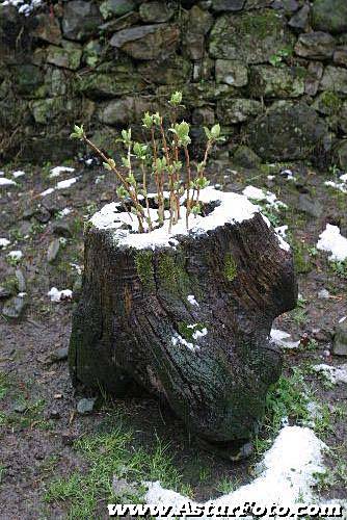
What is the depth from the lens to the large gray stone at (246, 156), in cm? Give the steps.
Edges: (234, 150), (259, 165)
Real size across the view ≈ 28.1 cm
Size in the image = sqrt((259 - 234)^2 + (165 - 150)^2) = 29 px
Focal length ≈ 550 px
Distance = focal length * real size / size in the image = 550 * 28.1 / 29 = 532.9 cm
